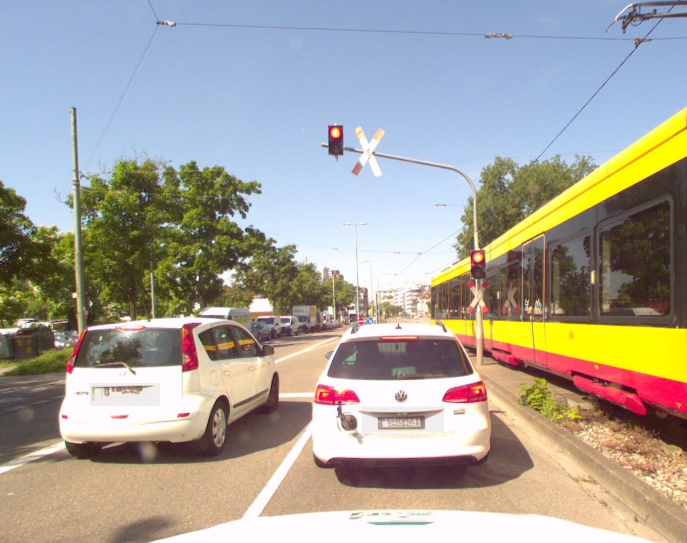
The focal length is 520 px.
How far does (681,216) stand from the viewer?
4849 mm

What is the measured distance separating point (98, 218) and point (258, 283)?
24.6 m

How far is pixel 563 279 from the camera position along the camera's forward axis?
803cm

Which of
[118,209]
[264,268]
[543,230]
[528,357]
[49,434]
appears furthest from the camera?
[264,268]

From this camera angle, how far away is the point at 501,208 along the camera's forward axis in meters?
54.5

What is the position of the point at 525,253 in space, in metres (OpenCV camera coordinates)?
(3.75, -0.35, 10.40)

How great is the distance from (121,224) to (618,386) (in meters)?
25.5

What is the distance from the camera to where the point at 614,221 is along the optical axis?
6206 mm

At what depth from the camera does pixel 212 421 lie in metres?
5.75

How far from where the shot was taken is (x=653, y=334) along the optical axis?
17.5 feet

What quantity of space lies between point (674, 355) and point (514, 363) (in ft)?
27.8

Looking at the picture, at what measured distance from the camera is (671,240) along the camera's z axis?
4.93 meters

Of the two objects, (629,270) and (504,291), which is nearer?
(629,270)

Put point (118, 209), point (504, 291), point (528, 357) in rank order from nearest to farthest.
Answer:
point (528, 357)
point (504, 291)
point (118, 209)

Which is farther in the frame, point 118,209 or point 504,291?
point 118,209

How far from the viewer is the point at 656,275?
540 cm

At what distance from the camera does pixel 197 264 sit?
34008mm

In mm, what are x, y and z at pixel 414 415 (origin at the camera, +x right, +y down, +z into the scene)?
(652, 1293, 4570)

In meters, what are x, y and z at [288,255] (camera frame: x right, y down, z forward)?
(-5.53, -1.48, 55.91)

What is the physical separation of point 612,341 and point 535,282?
3244 mm

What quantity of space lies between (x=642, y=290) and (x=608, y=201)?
4.67ft

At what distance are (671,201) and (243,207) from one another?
33.1 meters

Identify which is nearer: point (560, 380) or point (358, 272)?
point (560, 380)
